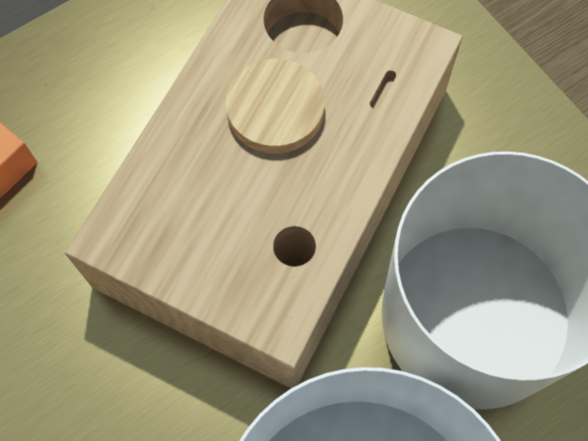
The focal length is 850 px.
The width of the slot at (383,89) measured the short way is 0.5 centimeters.
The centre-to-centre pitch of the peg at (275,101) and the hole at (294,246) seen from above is 6.7 centimeters.
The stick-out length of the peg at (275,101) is 0.8 centimeters.
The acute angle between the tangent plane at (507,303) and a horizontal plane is 0°.
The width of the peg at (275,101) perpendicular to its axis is 4.5 centimeters.
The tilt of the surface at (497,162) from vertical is 1°.
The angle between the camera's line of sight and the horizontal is 69°.
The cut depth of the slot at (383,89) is 0.6 centimeters.
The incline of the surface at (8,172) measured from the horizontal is 90°.
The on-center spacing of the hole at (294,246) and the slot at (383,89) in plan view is 8.8 centimeters.
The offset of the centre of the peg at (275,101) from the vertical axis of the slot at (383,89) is 5.1 centimeters.
